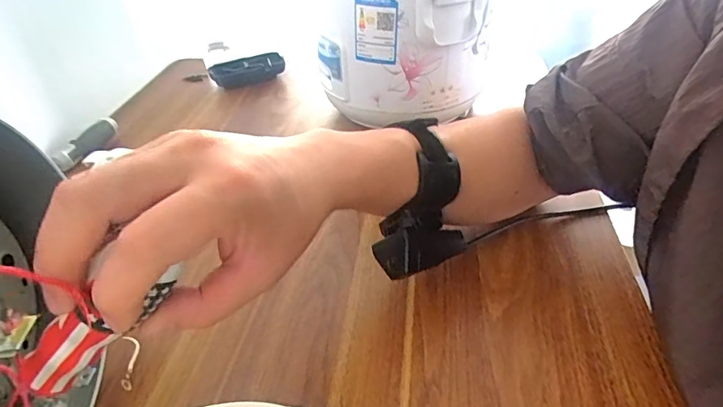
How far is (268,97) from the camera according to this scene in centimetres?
66.6

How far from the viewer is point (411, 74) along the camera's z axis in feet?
1.611

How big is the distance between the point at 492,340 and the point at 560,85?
0.196m

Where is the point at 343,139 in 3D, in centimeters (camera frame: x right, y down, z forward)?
(-1.1, -3.9, 28.6)

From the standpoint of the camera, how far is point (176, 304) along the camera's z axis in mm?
209

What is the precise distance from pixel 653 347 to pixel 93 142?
600mm

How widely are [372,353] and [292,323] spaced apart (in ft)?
0.220

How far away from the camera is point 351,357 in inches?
12.63

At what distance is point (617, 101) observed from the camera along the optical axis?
313 mm

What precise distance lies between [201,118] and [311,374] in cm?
43.2

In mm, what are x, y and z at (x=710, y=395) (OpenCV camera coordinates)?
(187, 103, 246)

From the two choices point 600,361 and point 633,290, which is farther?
point 633,290

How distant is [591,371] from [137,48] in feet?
2.611

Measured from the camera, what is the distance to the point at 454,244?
13.47 inches

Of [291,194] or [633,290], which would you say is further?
[633,290]

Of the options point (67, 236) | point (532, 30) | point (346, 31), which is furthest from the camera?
point (532, 30)

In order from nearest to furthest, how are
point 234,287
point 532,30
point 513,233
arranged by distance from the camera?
1. point 234,287
2. point 513,233
3. point 532,30

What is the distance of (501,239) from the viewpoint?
40.4cm

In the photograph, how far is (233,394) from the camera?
0.994ft

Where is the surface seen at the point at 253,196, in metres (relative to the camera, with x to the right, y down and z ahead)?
(-0.046, -0.003, 0.200)

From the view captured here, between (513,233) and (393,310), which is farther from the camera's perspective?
(513,233)

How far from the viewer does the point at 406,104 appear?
20.26 inches
